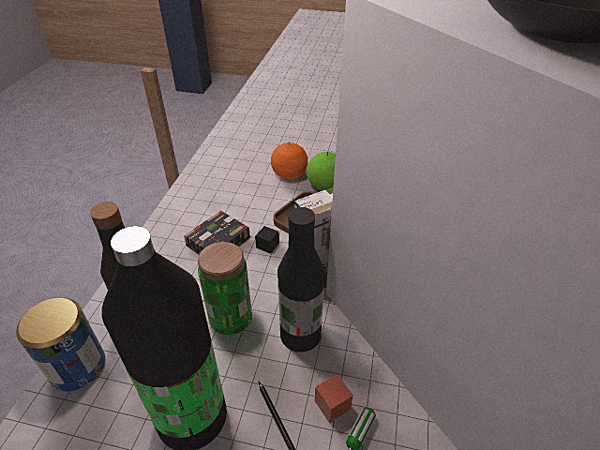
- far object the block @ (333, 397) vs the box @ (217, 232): the box
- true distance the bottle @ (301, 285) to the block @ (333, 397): 14 cm
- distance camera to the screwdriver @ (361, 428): 54 cm
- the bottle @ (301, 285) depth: 54 cm
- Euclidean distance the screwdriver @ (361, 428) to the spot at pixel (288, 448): 9 cm
